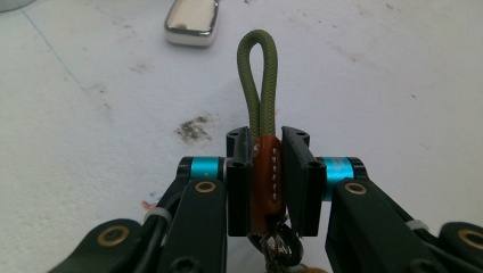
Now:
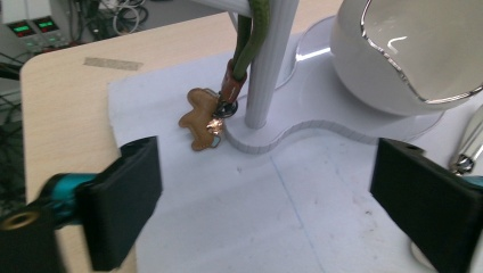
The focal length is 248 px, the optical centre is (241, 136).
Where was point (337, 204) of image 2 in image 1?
[95, 27]
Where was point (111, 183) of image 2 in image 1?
on the gripper
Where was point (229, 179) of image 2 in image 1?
out of view
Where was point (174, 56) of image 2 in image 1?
out of view
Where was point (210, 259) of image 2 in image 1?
out of view
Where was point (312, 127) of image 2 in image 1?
out of view
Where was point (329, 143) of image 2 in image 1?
out of view
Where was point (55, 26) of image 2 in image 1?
out of view
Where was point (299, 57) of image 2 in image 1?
out of view
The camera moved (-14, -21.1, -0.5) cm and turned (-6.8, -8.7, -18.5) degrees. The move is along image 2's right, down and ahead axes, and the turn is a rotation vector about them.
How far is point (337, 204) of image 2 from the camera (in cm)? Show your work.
Same point in image 1: (95, 27)
Lens distortion: small
With the camera's turn undone = (95, 27) rotated by (6.8, 8.7, 18.5) degrees = (179, -37)
Shift in y = -37 − 204 = -241 px
Pixels from centre = -37 − 136 = -173 px
Depth = (focal length × move down − pixels from centre × move ahead) ÷ shift = (248 × (-21.1) − (-173) × (-0.5)) ÷ (-241) = (-5232.8 − 86.5) ÷ (-241) = -5319.3 ÷ (-241) = 22.1 cm
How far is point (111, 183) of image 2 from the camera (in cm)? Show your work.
Same point in image 1: it moves with the camera, so can't triangulate
Depth by eye ≈ 6.5 cm
